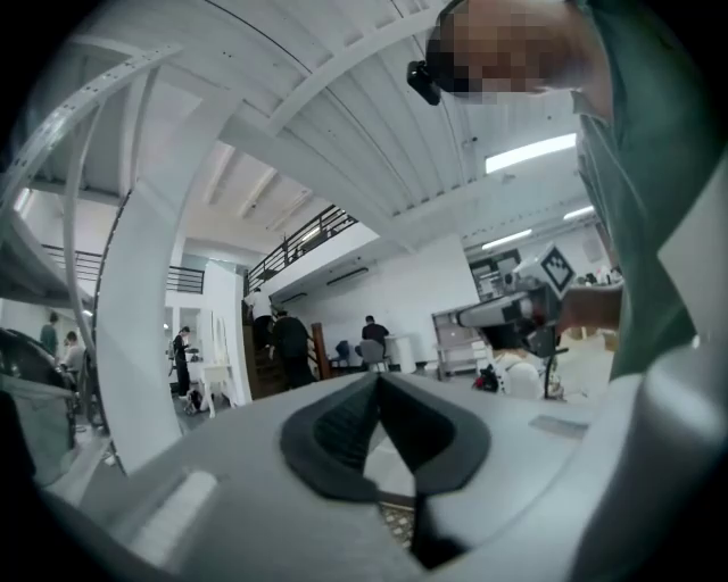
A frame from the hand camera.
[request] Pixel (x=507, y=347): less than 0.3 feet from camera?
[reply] No
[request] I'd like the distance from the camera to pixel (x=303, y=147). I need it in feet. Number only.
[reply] 4.0
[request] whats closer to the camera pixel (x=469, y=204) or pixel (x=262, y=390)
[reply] pixel (x=262, y=390)
